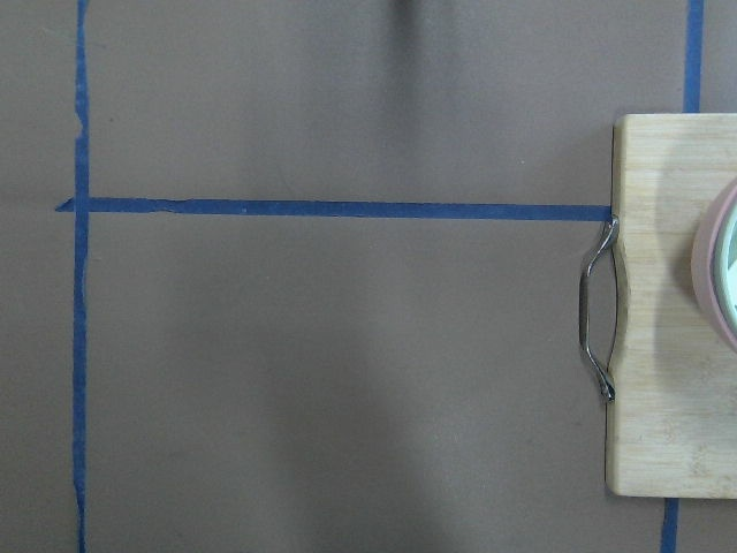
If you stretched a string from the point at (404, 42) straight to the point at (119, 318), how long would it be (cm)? Just about 26.9 cm.
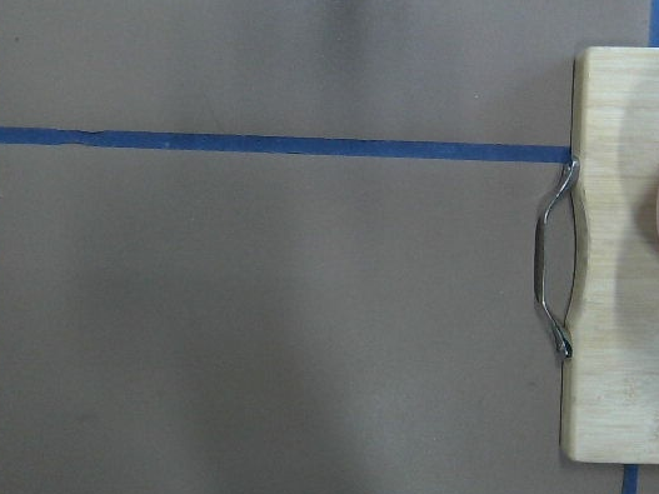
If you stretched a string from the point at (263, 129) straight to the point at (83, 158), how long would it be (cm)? Just about 11.1 cm.
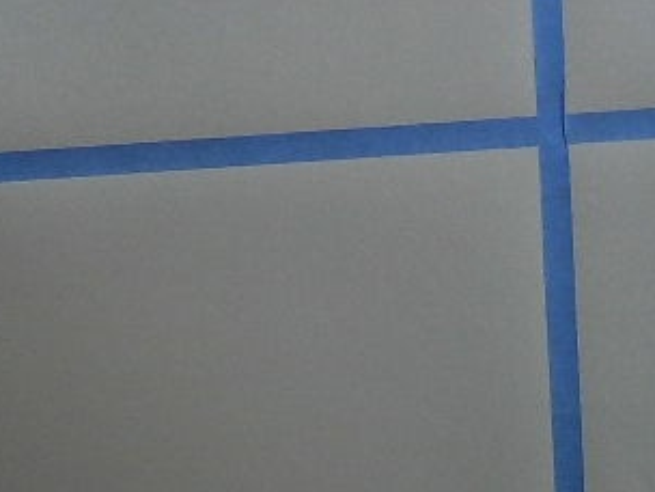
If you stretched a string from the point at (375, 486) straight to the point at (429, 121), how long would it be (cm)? Just about 12.3 cm.
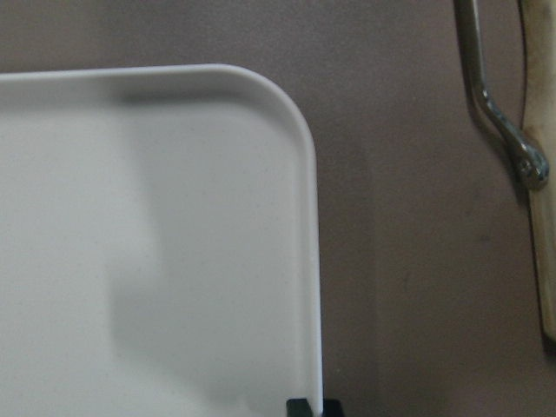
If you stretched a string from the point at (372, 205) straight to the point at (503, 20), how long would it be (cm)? Just about 8.3 cm.
